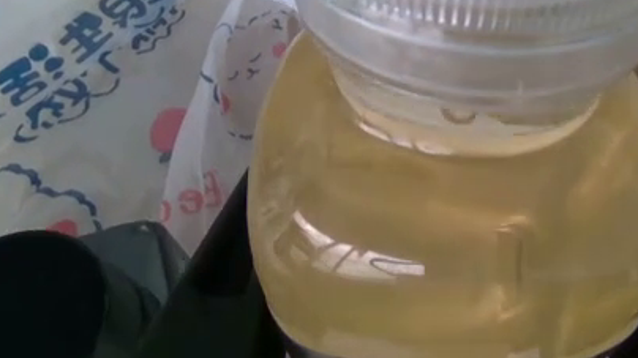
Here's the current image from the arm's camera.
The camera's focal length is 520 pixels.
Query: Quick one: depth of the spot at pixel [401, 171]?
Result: 2.8 inches from the camera.
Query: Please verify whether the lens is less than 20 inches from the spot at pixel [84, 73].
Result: yes
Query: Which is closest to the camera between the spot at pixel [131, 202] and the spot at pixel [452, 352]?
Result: Going with the spot at pixel [452, 352].
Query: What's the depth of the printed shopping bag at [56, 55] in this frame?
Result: Somewhere near 10.1 inches.
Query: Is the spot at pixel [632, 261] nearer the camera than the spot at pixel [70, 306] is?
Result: yes
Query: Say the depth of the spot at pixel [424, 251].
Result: 2.7 inches.
